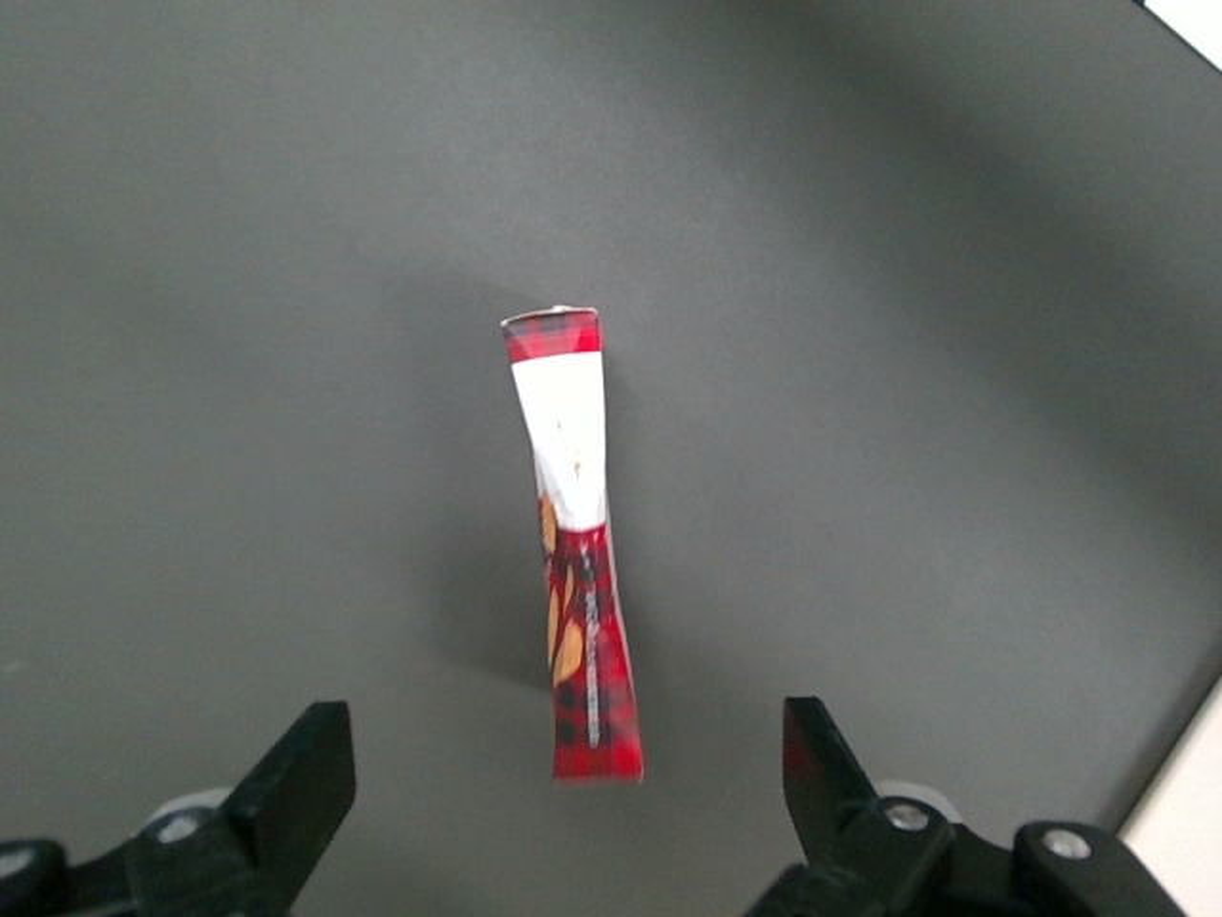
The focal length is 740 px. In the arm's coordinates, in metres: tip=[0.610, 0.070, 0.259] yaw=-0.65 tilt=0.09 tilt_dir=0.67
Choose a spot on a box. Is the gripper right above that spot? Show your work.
Box: pixel (577, 554)
Spot straight below the gripper: (578, 562)
Gap right in the image ≈ 0.000 m
Gap up in the image ≈ 0.003 m
Image right, in the arm's axes = (cos(yaw), sin(yaw)) = (cos(-0.65), sin(-0.65)) = (0.796, -0.605)
Image up, in the arm's axes = (-sin(yaw), cos(yaw)) = (0.605, 0.796)
Move = gap right × image right + gap up × image up = 0.000 × (0.796, -0.605) + 0.003 × (0.605, 0.796) = (0.002, 0.002) m
Target = tip + move = (0.610, 0.070) + (0.002, 0.002) = (0.612, 0.072) m
Distance to move = √(0.002² + 0.002²) = 0.003 m
Lined up (within 0.02 m)? 0.003 < 0.02, so yes
